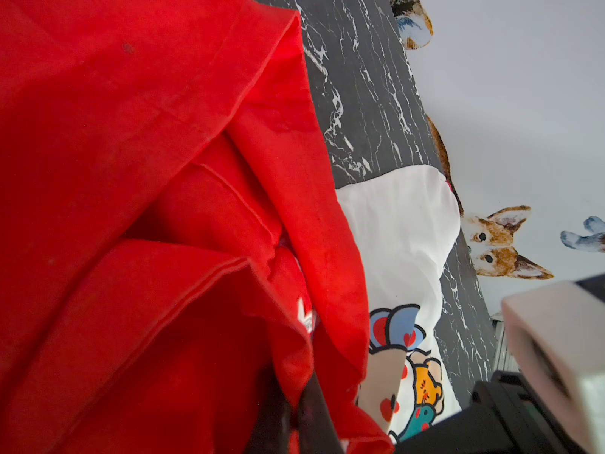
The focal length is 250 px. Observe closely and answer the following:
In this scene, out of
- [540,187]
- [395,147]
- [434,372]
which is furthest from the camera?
[540,187]

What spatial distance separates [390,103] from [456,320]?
32.3 centimetres

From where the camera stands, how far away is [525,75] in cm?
39.3

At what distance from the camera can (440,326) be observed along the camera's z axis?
0.361 metres

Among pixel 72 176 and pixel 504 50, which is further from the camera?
pixel 504 50

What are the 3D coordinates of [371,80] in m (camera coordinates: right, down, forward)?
(0.090, -0.179, 0.329)

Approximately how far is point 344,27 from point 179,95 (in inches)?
11.01

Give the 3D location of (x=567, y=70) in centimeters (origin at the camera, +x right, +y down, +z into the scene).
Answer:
(37.5, -20.7, 36.6)

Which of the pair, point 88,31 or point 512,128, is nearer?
point 88,31

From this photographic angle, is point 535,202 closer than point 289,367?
No

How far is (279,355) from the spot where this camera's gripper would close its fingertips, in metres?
0.018

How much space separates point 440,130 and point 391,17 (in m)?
0.207

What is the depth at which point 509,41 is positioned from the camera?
387 mm

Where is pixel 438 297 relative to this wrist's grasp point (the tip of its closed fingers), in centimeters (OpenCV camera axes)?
(14.2, 1.9, 17.0)

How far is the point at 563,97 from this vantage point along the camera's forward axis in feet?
1.247

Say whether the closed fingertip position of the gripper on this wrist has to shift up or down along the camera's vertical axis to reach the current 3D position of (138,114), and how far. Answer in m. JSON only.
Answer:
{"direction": "up", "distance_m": 0.091}

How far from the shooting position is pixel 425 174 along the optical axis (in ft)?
1.154

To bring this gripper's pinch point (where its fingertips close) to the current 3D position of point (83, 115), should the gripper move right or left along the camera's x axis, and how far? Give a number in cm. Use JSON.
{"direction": "left", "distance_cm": 7.8}

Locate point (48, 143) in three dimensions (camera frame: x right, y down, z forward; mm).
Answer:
(-87, -27, 83)

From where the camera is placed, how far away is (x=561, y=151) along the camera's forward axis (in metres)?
0.409

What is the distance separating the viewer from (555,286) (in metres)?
0.095

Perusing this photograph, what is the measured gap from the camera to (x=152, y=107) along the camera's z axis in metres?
0.102

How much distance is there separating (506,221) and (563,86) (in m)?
0.216

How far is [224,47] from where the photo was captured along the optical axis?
121 millimetres

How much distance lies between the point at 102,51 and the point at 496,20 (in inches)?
20.51

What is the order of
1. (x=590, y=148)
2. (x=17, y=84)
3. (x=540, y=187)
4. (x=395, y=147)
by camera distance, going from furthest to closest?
1. (x=540, y=187)
2. (x=590, y=148)
3. (x=395, y=147)
4. (x=17, y=84)

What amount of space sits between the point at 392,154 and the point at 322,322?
0.265m
